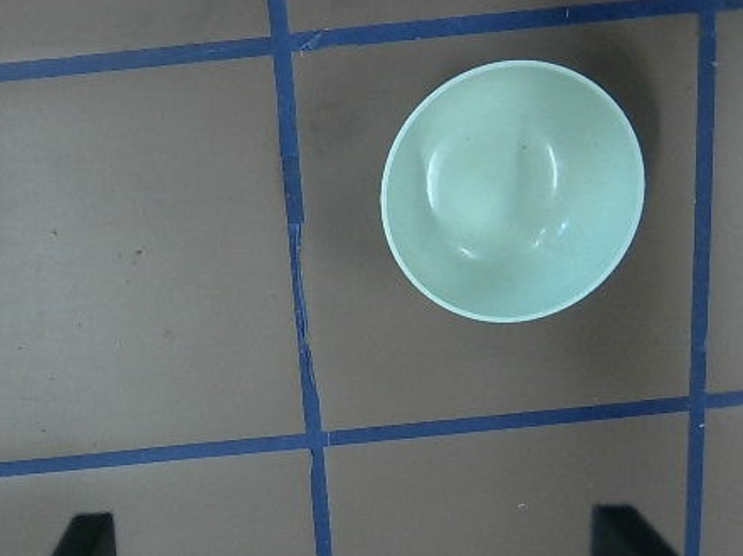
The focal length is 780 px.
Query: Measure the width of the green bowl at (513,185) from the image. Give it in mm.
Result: 134
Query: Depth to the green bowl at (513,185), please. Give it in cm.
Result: 45.2
